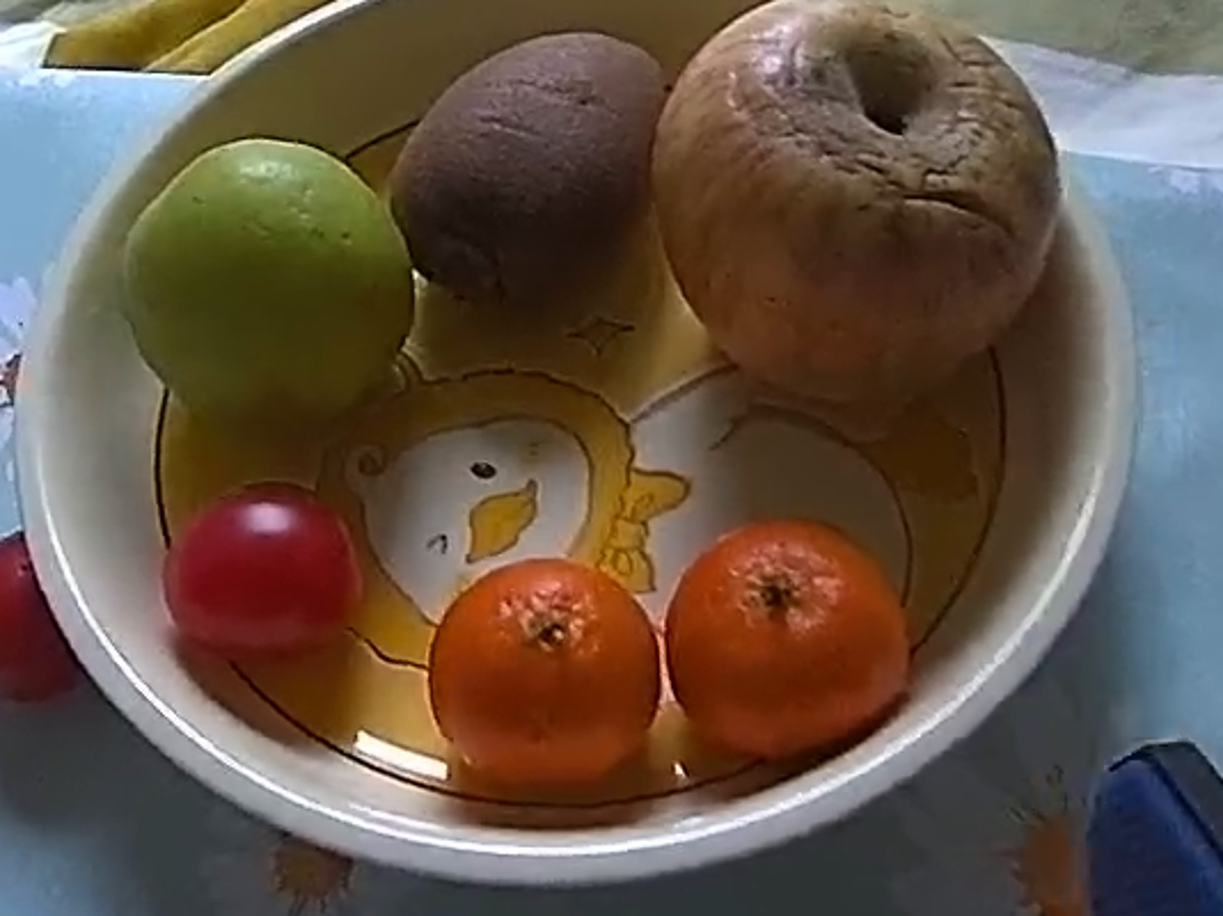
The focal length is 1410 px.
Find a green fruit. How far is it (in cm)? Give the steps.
Pixel: (271, 298)
Edge pixels: (122, 280), (413, 280)
Apparent size = 413 - 122 = 291 px
Real size ≈ 5.3 cm
Distance = focal length × real size / apparent size = 1410 × 5.3 / 291 = 25.7 cm
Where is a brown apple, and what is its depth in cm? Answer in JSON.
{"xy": [855, 186], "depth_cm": 21.2}
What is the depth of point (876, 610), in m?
0.20
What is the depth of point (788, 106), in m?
0.22
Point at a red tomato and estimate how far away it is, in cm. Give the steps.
Pixel: (257, 578)
Edge pixels: (166, 569), (358, 569)
Apparent size = 358 - 166 = 192 px
Real size ≈ 3.3 cm
Distance = focal length × real size / apparent size = 1410 × 3.3 / 192 = 24.2 cm
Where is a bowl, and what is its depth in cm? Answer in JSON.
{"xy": [601, 433], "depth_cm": 26.4}
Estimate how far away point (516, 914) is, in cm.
21.9
